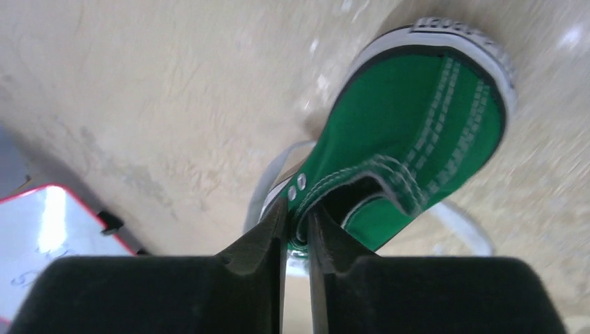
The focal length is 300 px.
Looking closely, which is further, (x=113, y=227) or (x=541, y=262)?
(x=113, y=227)

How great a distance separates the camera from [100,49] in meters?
0.24

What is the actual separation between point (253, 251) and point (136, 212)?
50.8 cm

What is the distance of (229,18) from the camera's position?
164 mm

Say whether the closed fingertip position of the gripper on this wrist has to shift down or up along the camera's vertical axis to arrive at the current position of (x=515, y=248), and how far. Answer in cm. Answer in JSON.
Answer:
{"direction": "down", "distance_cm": 3.2}

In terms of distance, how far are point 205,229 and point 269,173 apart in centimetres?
20.9

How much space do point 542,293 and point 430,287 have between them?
1.2 cm

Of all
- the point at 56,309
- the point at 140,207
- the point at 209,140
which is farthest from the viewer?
the point at 140,207

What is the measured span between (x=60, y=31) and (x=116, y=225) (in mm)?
443

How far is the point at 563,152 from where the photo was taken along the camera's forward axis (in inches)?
5.28

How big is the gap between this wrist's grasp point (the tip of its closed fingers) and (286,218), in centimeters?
2.9

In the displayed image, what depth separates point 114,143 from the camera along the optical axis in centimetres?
35.3

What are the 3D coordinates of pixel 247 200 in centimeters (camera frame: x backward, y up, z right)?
(-30.0, -2.8, -5.3)

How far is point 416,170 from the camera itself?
118 millimetres

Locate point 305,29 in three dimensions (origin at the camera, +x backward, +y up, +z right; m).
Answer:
(-0.149, 0.071, 0.002)

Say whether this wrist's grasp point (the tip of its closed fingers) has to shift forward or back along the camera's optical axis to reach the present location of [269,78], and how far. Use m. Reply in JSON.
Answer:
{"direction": "forward", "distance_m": 0.031}

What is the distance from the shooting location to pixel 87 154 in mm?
421

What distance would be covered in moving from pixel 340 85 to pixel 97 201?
0.60 metres

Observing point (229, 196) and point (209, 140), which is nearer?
point (209, 140)

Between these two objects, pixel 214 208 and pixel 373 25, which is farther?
pixel 214 208

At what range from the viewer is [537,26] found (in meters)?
0.11

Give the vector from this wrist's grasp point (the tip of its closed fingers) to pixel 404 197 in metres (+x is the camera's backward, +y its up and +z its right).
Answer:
(0.032, 0.005, 0.042)

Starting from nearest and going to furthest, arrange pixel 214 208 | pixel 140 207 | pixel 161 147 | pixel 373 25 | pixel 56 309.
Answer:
1. pixel 56 309
2. pixel 373 25
3. pixel 161 147
4. pixel 214 208
5. pixel 140 207

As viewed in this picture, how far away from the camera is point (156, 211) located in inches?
17.97

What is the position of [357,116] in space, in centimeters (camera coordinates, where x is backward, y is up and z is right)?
(-12.7, 2.3, 2.4)

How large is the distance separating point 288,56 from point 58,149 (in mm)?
486

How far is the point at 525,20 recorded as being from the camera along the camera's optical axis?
0.11m
